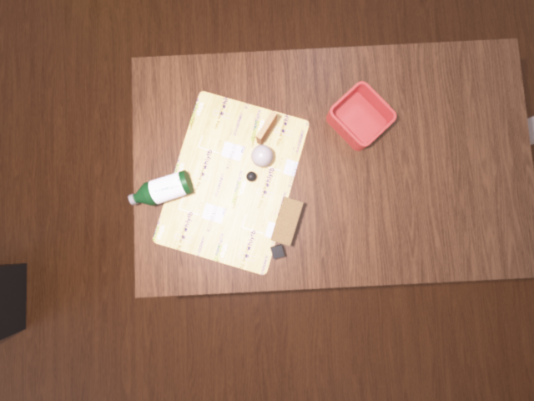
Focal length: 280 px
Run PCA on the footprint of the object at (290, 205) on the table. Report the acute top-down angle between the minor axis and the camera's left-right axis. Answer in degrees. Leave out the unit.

20

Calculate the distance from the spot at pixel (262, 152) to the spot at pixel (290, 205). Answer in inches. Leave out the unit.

6.4

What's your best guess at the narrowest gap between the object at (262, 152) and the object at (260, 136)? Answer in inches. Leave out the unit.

0.3

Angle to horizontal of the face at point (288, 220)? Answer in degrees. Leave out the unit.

0

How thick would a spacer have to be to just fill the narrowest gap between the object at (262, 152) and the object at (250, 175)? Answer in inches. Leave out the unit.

0.8

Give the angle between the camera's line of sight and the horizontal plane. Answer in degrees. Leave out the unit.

86

